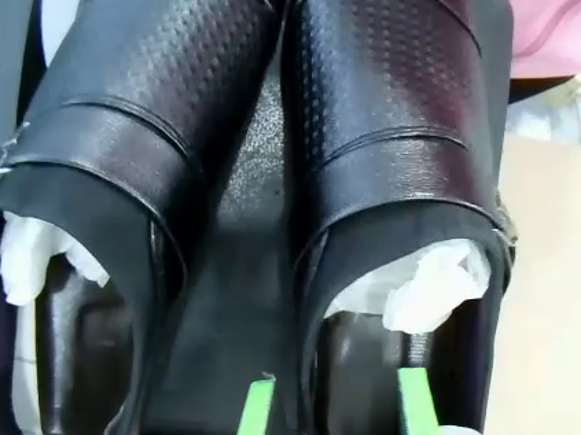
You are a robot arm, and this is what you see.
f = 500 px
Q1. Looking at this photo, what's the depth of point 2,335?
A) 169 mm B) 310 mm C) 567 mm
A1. A

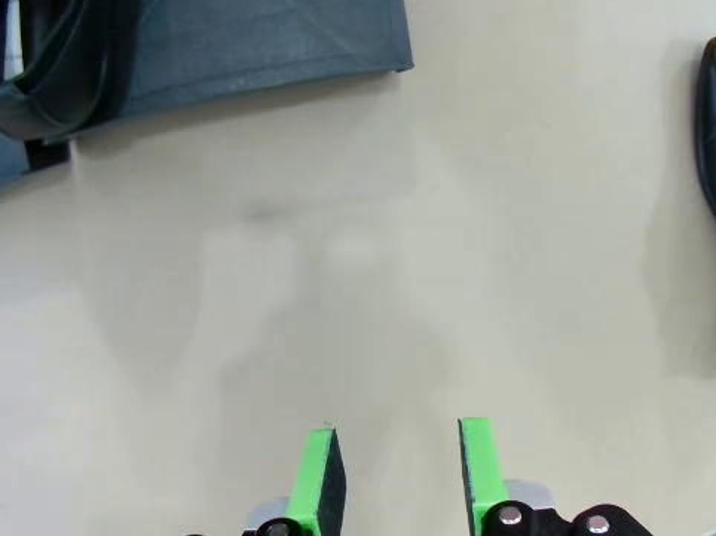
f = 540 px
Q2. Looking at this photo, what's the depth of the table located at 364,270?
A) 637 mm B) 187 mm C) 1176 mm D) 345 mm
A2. D

